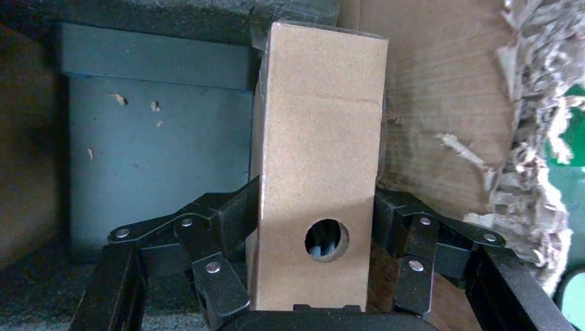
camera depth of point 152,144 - 29.6 cm
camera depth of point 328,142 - 12.9 cm
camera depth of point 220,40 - 26.8 cm
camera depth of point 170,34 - 25.7 cm
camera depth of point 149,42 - 26.2 cm
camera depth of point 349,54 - 12.8 cm
